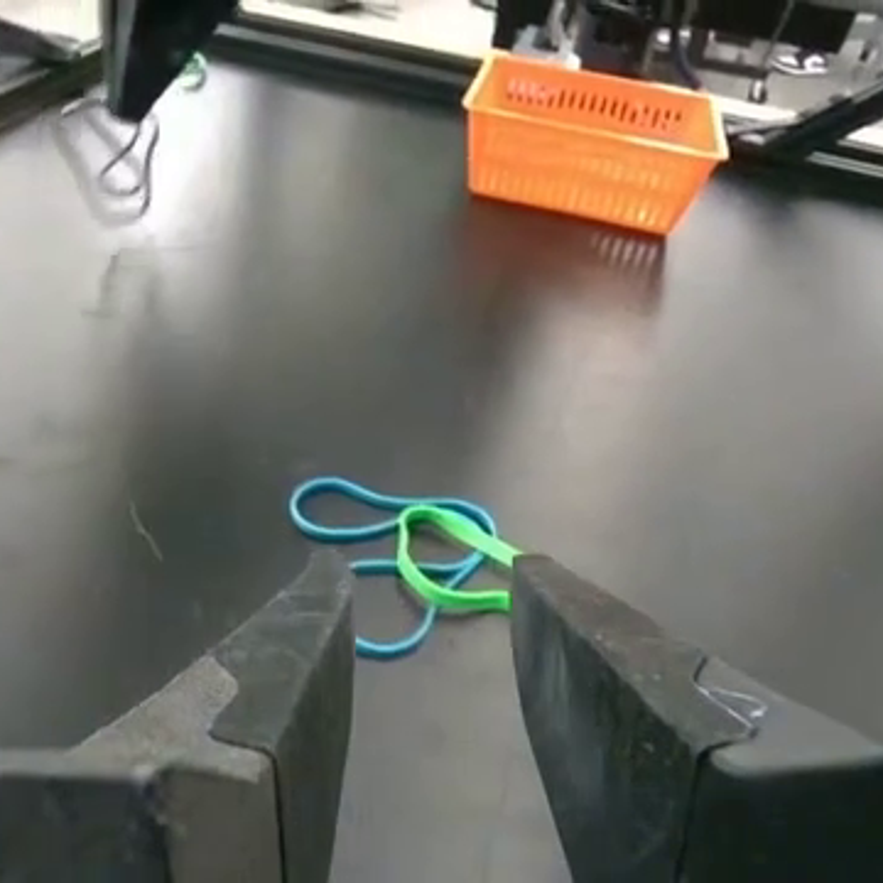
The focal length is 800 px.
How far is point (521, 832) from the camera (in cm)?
20.7
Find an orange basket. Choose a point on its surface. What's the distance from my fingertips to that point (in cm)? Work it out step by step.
Where the fingertips would meet: pixel (436, 588), depth ≈ 11.0 cm
Orange basket: pixel (597, 145), depth ≈ 44.4 cm
Forward = object depth - fingertip depth = 44.4 - 11.0 = 33.4 cm
Right of the fingertips ≈ 12.2 cm
Down from the fingertips ≈ -19.0 cm
Distance = √(forward² + right² + down²) = √(33.4² + 12.2² + (-19.0)²) = 40.3 cm
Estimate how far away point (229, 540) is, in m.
0.274
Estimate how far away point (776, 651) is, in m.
0.257
